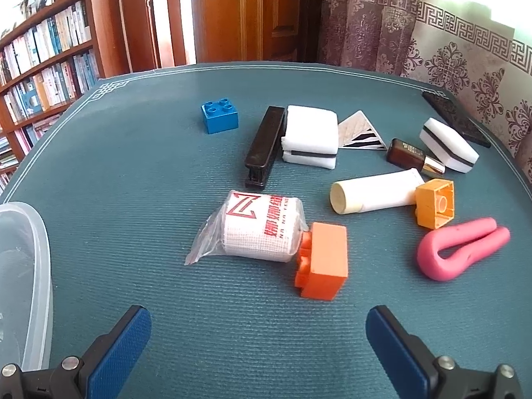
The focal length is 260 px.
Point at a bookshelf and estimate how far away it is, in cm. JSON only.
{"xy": [106, 45], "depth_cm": 67.5}
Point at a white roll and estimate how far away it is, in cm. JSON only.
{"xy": [389, 190], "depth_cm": 17.0}
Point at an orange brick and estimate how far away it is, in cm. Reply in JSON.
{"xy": [322, 273], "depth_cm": 11.8}
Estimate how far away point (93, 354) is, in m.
0.066
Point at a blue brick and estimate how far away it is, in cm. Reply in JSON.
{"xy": [220, 115], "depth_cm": 22.5}
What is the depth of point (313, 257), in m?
0.122
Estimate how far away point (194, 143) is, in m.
0.231
